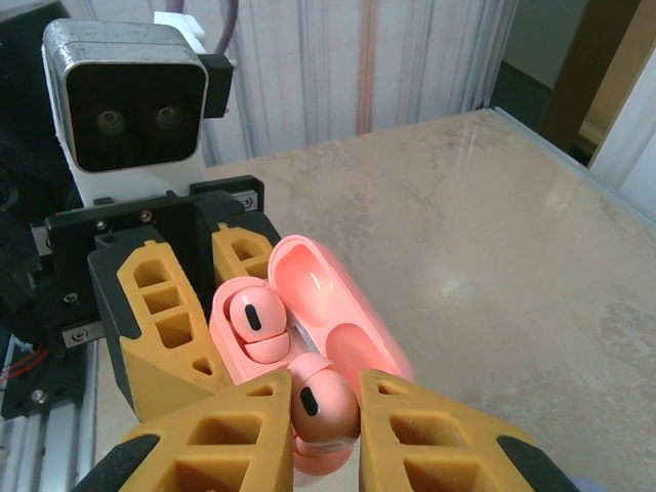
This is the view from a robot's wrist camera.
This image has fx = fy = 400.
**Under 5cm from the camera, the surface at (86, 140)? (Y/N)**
N

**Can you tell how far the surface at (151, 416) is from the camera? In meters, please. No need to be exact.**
0.13m

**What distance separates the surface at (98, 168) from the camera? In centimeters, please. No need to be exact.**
13cm

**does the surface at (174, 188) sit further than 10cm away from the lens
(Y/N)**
Y

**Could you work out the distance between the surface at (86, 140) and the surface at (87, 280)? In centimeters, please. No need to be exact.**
6cm

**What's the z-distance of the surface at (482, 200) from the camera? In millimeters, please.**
596mm

